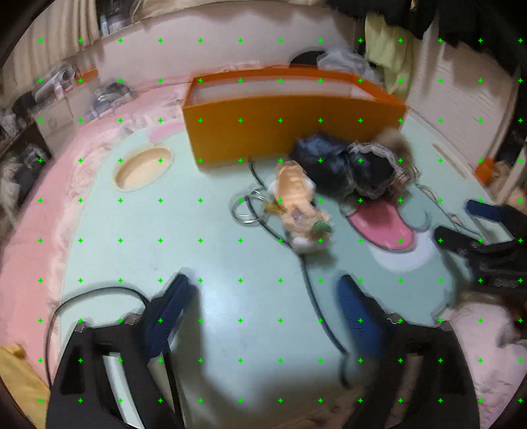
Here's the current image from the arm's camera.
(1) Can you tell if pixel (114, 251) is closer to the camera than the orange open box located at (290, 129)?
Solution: yes
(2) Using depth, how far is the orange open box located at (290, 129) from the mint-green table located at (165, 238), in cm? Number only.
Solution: 15.3
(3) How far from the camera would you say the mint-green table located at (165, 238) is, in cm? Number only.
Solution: 15.8
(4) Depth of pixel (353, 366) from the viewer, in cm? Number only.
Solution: 9.6
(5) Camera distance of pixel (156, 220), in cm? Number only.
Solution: 16.9
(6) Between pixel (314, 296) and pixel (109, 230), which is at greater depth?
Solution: pixel (109, 230)
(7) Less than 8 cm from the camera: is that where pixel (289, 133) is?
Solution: no
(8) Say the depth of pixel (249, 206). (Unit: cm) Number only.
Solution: 17.7
